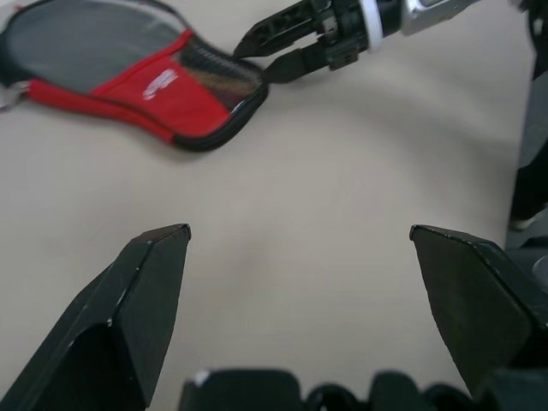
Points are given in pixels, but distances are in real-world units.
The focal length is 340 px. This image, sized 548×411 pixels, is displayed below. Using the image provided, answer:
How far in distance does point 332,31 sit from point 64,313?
0.932ft

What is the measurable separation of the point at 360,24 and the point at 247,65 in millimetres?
109

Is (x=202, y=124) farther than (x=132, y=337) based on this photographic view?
Yes

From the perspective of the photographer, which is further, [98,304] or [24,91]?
[24,91]

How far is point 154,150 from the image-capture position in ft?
0.922

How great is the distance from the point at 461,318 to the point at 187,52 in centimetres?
33.0

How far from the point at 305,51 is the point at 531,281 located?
0.280m

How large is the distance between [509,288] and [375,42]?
0.265 metres

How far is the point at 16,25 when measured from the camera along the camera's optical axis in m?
0.329

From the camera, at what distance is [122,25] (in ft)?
1.122

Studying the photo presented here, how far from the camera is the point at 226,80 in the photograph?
31.2 centimetres

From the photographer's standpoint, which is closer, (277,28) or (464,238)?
(464,238)

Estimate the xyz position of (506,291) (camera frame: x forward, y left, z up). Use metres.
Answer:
(0.063, -0.044, -0.016)

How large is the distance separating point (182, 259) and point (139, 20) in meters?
0.343

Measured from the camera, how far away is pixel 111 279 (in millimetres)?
66

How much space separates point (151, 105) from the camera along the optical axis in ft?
0.953

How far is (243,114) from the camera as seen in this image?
0.297 m

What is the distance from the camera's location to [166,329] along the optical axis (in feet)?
0.263

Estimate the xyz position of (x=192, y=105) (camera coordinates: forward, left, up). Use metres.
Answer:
(0.294, 0.070, 0.089)

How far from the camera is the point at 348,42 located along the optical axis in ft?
0.919

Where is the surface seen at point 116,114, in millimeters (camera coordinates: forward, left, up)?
(286, 133, 79)
